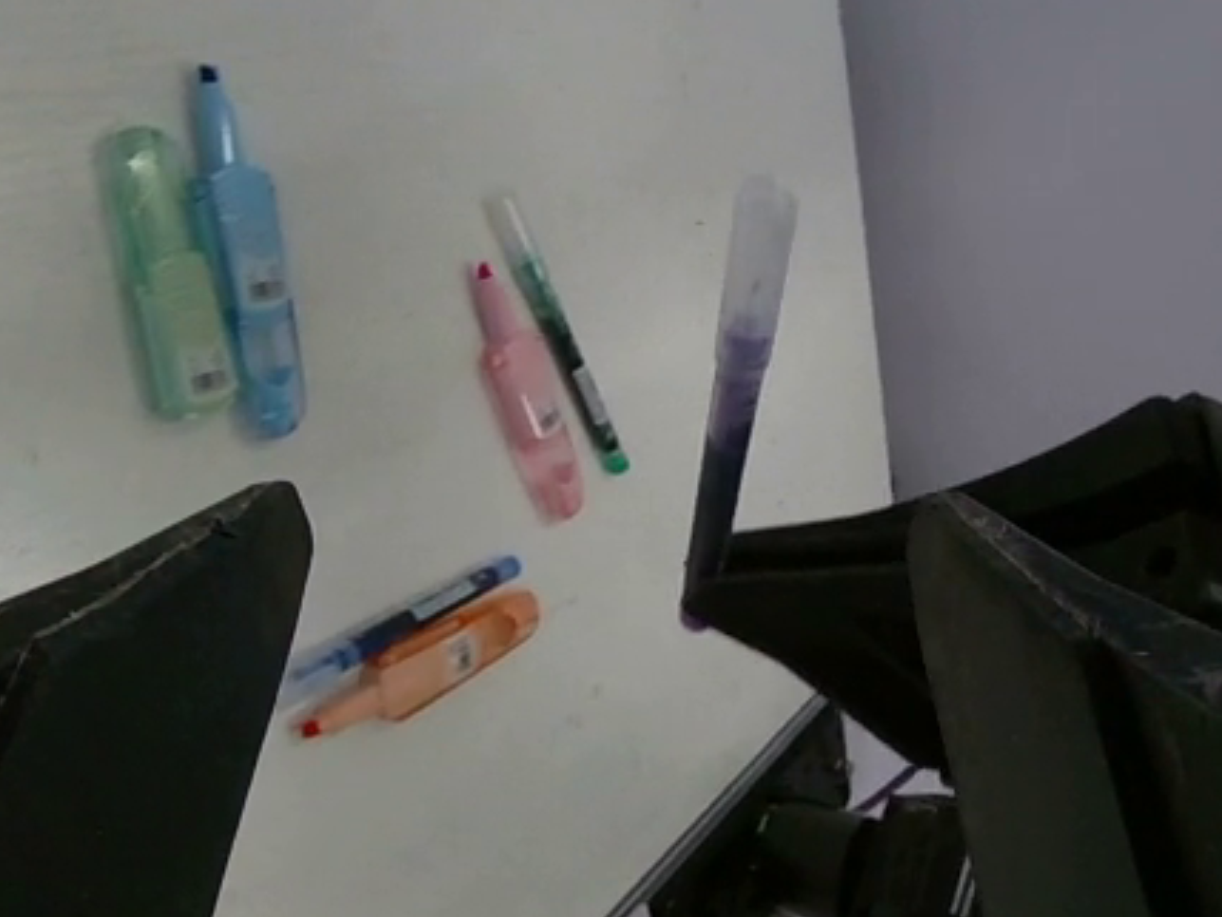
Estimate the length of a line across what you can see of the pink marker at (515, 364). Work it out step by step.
Physical size ≈ 11.4 cm
Edges: (482, 263), (567, 517)
Size in the image = sqrt((567 - 482)^2 + (517 - 263)^2) = 268 px
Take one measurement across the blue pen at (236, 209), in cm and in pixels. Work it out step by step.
Physical size ≈ 11.6 cm
Edges: (204, 66), (286, 433)
Size in the image = sqrt((286 - 204)^2 + (433 - 66)^2) = 376 px
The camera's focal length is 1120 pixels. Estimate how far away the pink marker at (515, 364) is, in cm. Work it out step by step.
Distance from the camera = focal length * physical size / size in the image = 1120 * 11.4 / 268 = 47.6 cm
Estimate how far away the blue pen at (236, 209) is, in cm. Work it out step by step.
Distance from the camera = focal length * physical size / size in the image = 1120 * 11.6 / 376 = 34.6 cm
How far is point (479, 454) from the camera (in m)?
0.45
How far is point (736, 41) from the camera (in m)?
0.59
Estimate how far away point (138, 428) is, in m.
0.33
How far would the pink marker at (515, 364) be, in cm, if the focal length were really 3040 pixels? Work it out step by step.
Distance from the camera = focal length * physical size / size in the image = 3040 * 11.4 / 268 = 129.3 cm
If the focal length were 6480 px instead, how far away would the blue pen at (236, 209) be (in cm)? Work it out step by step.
Distance from the camera = focal length * physical size / size in the image = 6480 * 11.6 / 376 = 199.9 cm
